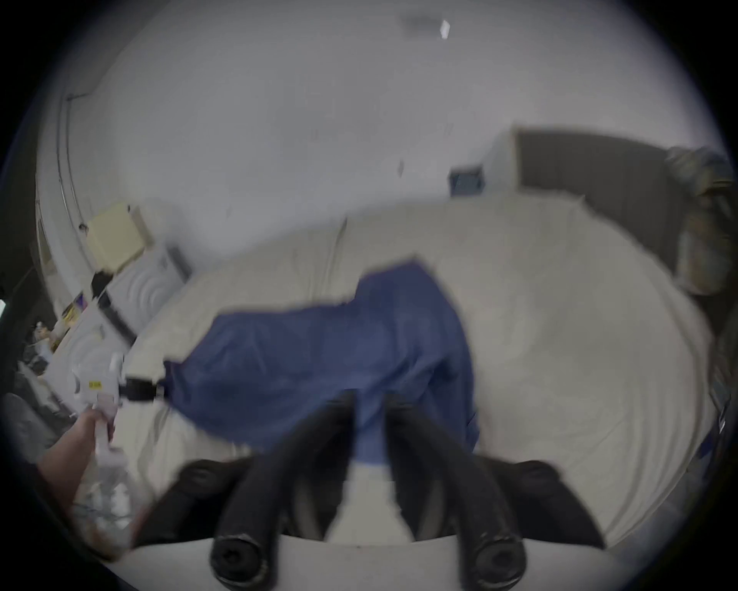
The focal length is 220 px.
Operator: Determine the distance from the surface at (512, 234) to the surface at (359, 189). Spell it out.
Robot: Seven hundred fifty-one millimetres.
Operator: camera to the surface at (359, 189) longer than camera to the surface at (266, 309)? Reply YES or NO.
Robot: YES.
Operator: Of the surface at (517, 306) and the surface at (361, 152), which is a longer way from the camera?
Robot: The surface at (361, 152).
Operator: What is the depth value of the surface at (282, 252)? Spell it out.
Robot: Eight hundred eleven millimetres.
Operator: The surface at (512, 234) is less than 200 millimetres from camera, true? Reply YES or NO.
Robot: NO.
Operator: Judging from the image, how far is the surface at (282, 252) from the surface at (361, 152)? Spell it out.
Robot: Five hundred eighty-four millimetres.
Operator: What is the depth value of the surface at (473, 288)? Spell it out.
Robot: Three hundred sixty-four millimetres.
